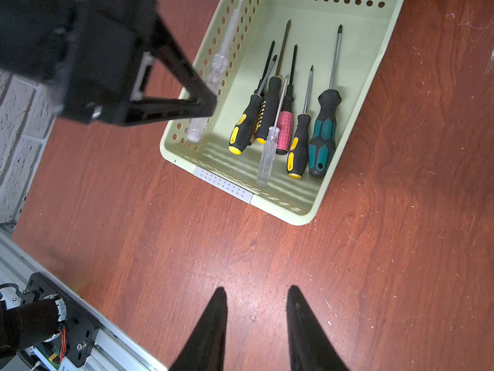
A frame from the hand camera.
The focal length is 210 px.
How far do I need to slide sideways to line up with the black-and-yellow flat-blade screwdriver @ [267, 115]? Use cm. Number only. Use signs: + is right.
1.5
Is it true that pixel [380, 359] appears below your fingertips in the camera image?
yes
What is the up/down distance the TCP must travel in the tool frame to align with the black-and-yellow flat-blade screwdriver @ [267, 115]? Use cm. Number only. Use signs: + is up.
2.7
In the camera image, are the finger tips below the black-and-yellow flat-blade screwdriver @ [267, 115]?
yes
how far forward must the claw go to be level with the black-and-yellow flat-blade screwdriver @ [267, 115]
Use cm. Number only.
24.0
